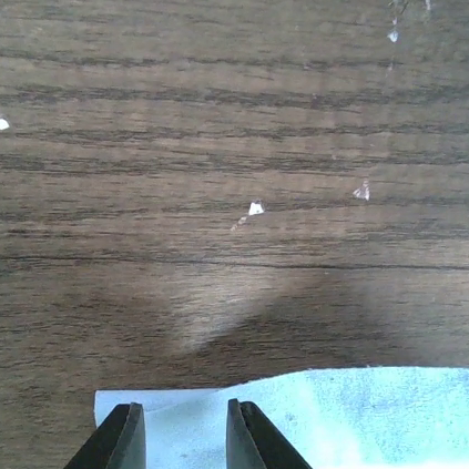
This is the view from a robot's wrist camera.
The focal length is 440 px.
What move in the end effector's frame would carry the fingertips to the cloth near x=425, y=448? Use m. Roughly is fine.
0.06 metres right, 0.02 metres down, 0.01 metres forward
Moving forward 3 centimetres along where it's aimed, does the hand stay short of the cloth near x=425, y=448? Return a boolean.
False
